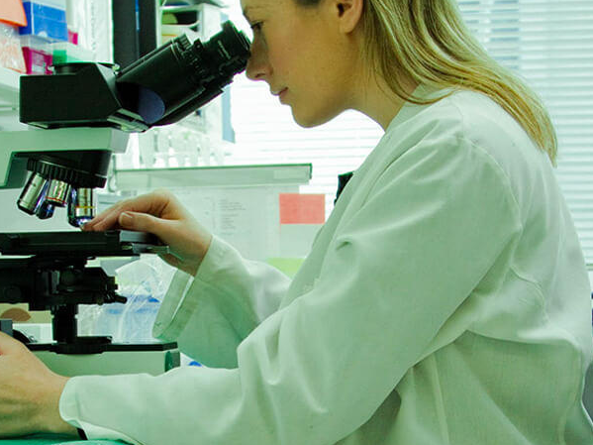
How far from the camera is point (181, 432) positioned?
906 mm

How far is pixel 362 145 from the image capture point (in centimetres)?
312

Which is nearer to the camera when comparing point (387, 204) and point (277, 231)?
point (387, 204)

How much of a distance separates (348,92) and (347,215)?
0.77 ft

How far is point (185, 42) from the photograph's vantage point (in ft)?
3.60

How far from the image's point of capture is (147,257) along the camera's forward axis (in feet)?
6.37

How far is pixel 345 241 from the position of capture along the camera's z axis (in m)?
0.93

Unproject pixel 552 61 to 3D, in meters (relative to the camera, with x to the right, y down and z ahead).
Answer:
(0.81, -0.51, 3.04)

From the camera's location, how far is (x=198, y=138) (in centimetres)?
242

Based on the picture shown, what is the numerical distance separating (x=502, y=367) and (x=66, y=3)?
1199 mm

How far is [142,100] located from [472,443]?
0.51m

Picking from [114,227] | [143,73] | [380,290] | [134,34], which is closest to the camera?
[380,290]

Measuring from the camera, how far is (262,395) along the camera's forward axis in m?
0.90

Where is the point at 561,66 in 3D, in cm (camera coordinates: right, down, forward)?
(84, -49, 304)

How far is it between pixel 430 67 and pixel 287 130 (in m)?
2.05

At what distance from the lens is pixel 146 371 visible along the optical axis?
109cm

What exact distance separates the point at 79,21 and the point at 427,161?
3.70 ft

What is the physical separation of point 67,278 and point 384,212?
37 centimetres

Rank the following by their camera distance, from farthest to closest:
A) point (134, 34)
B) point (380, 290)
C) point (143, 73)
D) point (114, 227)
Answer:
point (134, 34) → point (114, 227) → point (143, 73) → point (380, 290)

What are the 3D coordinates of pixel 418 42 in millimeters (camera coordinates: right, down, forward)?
(143, -212, 1125)

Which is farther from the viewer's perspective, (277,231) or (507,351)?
(277,231)

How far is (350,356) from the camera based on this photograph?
89 centimetres

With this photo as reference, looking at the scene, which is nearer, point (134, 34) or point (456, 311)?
point (456, 311)
